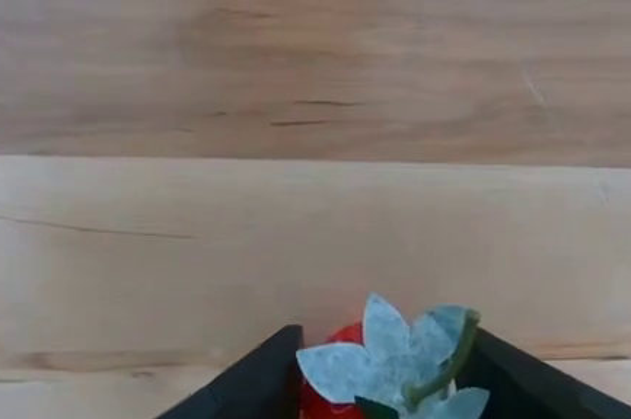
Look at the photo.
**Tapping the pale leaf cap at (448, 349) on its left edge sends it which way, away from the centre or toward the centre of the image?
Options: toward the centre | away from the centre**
away from the centre

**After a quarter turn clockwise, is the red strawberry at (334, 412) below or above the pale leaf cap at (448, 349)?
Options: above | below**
above

